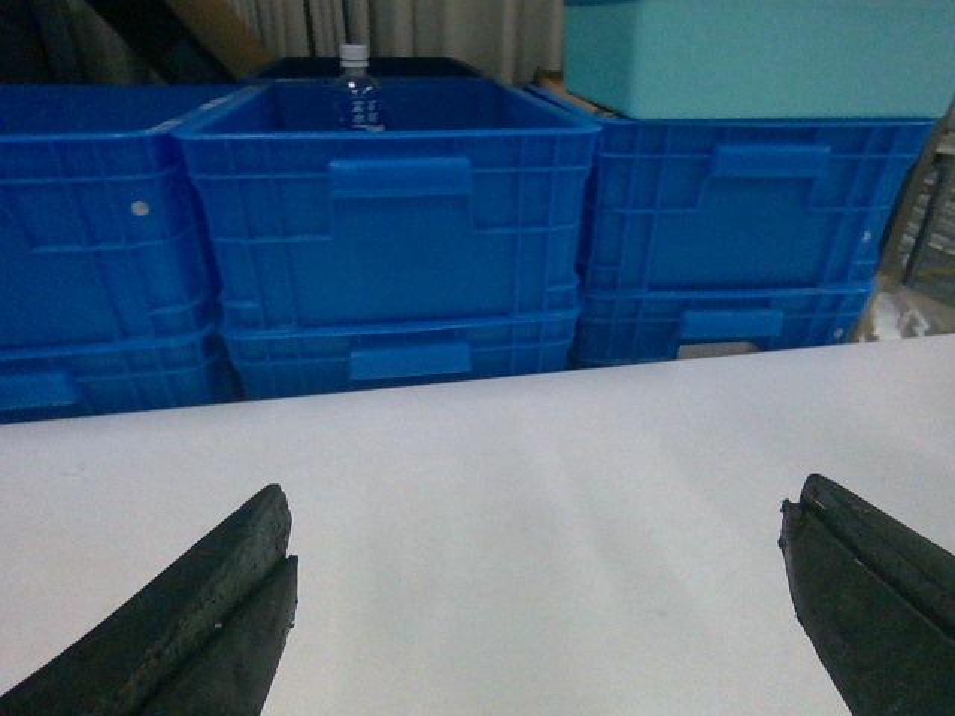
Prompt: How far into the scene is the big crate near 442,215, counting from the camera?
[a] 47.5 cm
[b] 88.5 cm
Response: a

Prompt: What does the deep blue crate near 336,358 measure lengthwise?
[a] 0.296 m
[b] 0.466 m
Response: a

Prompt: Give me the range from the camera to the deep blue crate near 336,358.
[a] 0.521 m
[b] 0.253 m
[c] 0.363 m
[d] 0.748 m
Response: a

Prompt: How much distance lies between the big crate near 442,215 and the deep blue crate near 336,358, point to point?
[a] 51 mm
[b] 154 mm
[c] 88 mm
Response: b

